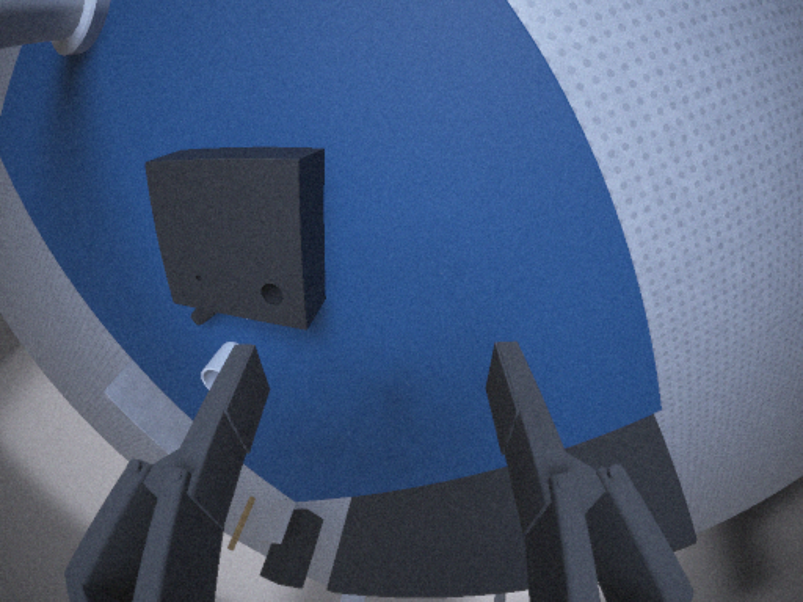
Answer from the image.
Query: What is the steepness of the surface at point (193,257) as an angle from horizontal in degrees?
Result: 0
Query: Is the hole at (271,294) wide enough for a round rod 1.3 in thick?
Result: No.
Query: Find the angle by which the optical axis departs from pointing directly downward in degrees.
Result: 33
